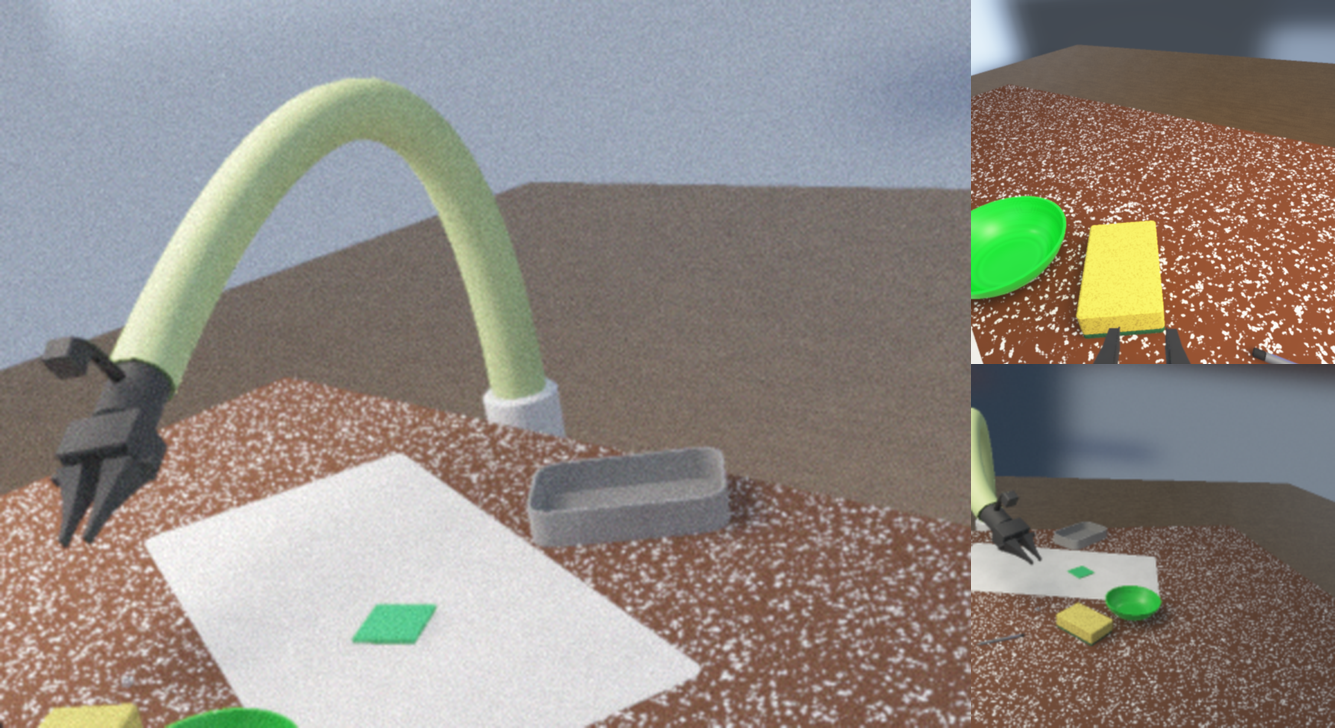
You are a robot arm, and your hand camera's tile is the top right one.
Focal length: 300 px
> Say whether the bowl at (x=996, y=247) is less than 410 mm from the pincer tips. (yes/no)
yes
> how far is the sponge at (x=1121, y=281) off the gripper centerline, left or right?
21 mm left
> In the direction the gripper is pointing, how far off is the sponge at (x=1121, y=281)?
140 mm
